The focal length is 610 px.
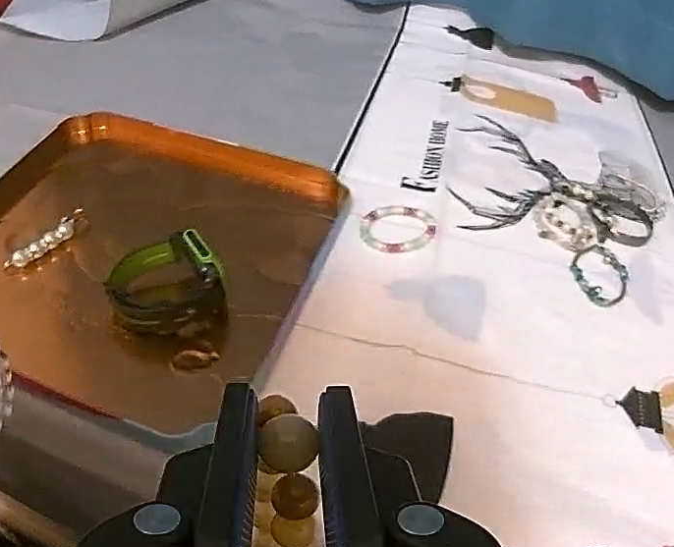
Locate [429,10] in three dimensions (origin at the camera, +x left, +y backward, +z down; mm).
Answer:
(-137, -794, -369)

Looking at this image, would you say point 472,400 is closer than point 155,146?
Yes

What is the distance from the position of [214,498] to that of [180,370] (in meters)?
0.26

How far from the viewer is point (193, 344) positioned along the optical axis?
0.34 m

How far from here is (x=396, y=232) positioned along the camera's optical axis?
439 mm

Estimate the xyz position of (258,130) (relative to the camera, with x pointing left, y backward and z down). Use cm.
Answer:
(6.8, -52.2, -12.6)

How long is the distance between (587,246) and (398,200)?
6.14 inches

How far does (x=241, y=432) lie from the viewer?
0.323 feet

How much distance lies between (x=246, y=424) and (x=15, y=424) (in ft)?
0.90

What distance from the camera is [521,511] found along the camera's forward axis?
0.29 m

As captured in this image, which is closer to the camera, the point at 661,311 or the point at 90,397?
the point at 90,397

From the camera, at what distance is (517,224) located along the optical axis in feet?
1.52

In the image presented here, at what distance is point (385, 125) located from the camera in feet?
1.80

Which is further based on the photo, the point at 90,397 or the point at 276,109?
the point at 276,109

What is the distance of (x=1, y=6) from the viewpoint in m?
0.65

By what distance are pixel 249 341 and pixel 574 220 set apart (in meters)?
0.29

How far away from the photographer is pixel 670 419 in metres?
0.34
